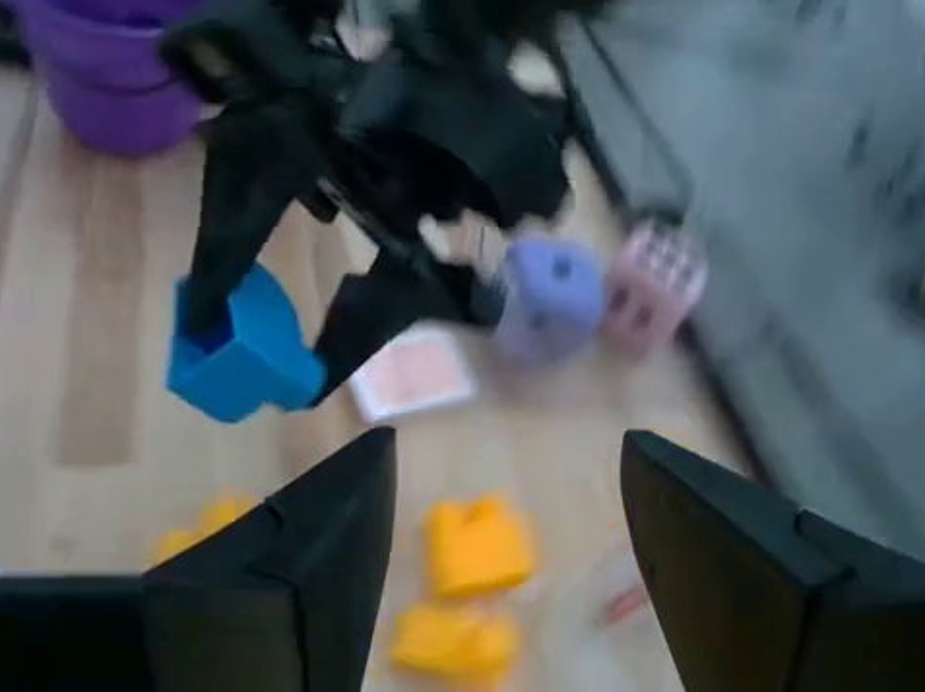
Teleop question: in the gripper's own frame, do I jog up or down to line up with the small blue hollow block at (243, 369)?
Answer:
down
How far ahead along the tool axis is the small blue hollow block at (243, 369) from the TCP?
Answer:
4.0 inches
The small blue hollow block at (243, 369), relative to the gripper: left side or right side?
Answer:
left
